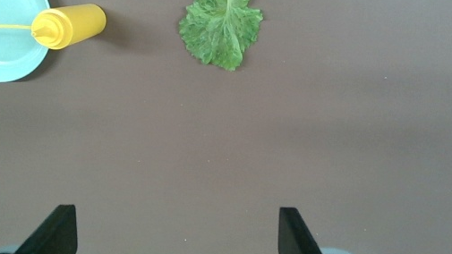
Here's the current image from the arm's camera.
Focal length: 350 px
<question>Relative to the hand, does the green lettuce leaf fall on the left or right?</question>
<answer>right</answer>
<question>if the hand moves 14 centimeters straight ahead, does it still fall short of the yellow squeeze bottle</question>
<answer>yep</answer>
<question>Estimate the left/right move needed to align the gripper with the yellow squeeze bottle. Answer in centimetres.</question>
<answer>14.4 centimeters left</answer>
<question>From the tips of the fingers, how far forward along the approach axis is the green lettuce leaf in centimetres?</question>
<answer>approximately 36.7 centimeters</answer>
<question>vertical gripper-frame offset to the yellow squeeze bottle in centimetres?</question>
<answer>10.6 centimeters up</answer>
